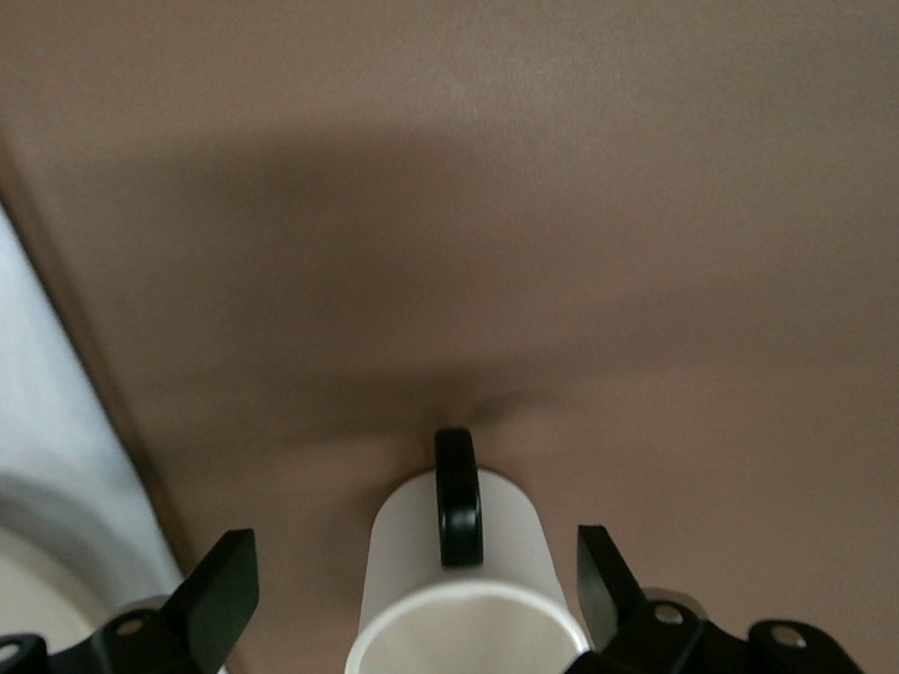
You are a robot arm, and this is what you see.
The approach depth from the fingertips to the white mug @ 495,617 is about 4.1 centimetres.
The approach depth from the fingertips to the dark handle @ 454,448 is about 6.7 centimetres.
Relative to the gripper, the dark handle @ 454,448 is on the right.
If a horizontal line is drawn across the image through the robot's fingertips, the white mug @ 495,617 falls below it.
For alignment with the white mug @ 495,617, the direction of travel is right.
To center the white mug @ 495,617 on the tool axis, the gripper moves 2.8 centimetres to the right and 5.4 centimetres down.
